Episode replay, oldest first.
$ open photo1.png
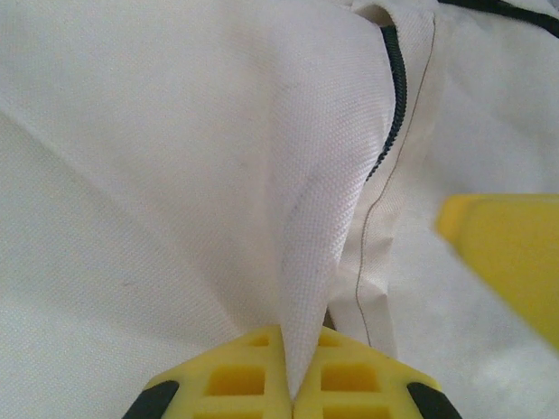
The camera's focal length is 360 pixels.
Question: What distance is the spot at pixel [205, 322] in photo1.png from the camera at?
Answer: The depth is 13.3 cm.

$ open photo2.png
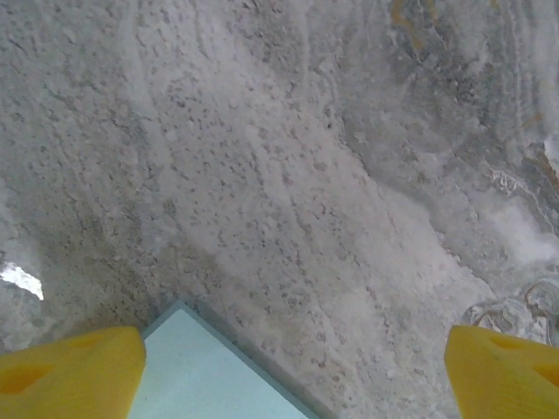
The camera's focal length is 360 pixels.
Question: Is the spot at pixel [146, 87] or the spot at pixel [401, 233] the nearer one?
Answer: I'd say the spot at pixel [146, 87].

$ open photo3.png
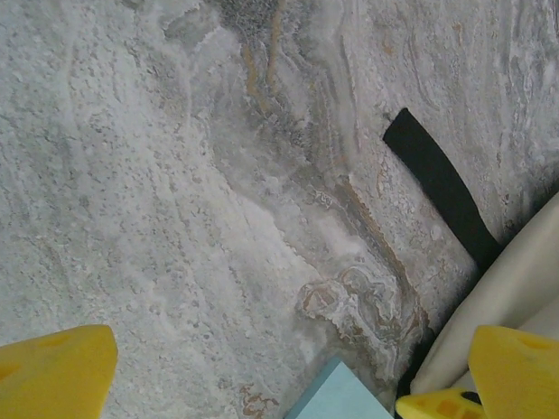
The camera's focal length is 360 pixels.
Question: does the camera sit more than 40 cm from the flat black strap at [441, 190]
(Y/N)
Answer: N

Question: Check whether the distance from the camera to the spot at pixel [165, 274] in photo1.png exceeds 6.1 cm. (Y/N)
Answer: Y

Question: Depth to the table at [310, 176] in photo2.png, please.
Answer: I'd estimate 10.2 cm.

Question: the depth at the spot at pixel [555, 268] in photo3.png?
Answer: Estimated at 25.2 cm.

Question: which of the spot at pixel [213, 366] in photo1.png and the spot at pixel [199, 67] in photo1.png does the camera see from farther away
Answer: The spot at pixel [199, 67] in photo1.png is more distant.

